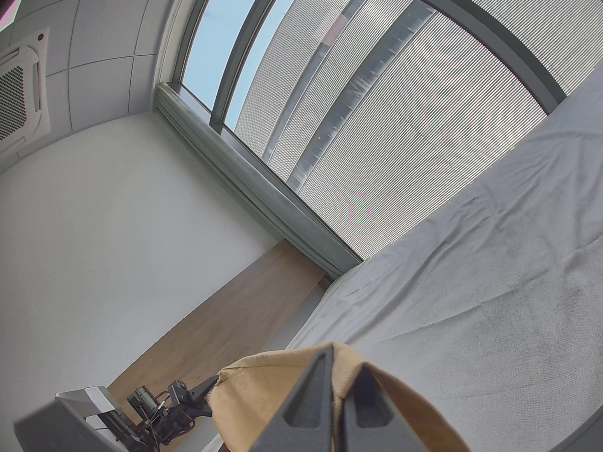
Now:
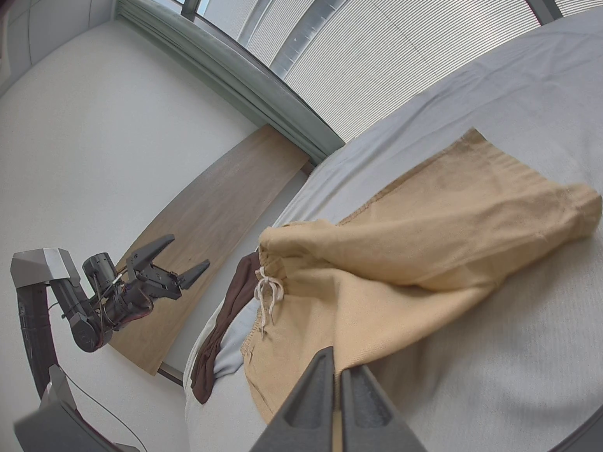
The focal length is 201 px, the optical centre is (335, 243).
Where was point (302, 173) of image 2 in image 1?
[318, 288]
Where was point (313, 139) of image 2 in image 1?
[328, 258]
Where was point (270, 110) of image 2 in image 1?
[287, 227]
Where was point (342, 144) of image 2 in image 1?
[358, 262]
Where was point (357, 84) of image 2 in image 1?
[369, 205]
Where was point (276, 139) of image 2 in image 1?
[292, 255]
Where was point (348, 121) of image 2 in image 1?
[364, 235]
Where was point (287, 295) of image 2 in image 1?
out of view
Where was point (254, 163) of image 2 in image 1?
[270, 282]
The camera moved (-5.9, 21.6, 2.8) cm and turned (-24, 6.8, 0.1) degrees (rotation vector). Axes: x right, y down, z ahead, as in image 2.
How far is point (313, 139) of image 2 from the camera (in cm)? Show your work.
In image 1: (328, 258)
Lens distortion: too large to triangulate
Depth by eye ≈ 121.8 cm
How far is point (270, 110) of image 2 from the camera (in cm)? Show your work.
In image 1: (287, 227)
Lens distortion: too large to triangulate
Depth by eye ≈ 111.6 cm
